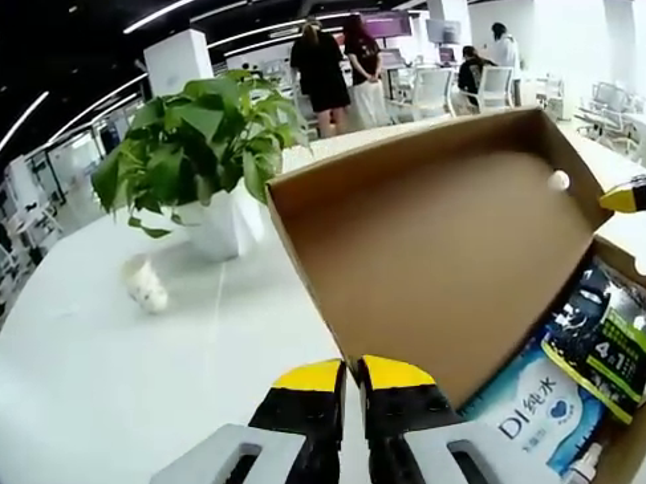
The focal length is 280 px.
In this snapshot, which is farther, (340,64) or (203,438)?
(340,64)

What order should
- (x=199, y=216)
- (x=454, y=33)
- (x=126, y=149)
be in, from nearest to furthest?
(x=126, y=149) → (x=199, y=216) → (x=454, y=33)

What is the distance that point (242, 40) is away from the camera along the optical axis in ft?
15.40

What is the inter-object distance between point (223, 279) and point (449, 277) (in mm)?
370

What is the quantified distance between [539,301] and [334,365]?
7.25 inches

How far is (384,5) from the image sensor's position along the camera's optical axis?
4647mm

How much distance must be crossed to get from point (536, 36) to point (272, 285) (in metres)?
6.14

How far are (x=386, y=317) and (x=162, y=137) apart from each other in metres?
0.35

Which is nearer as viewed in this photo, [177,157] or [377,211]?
[377,211]

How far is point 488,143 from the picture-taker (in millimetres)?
217

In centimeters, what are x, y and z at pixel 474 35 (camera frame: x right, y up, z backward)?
(320.7, 463.9, -430.2)

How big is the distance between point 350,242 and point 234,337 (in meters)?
0.24

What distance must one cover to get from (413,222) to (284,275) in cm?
26.8

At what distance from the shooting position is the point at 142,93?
381.8 centimetres

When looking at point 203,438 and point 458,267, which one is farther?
point 203,438

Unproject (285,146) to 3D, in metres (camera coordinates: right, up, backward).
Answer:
(-0.067, 0.166, -0.470)

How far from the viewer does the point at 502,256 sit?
18.5cm

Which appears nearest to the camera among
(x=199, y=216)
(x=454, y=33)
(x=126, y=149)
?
(x=126, y=149)

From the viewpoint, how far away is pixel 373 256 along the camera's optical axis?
182mm

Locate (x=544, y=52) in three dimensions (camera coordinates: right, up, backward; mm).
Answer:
(3929, 3519, -3016)

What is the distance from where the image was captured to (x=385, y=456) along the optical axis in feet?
0.18

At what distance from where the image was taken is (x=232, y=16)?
3.82 metres

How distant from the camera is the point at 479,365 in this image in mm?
156
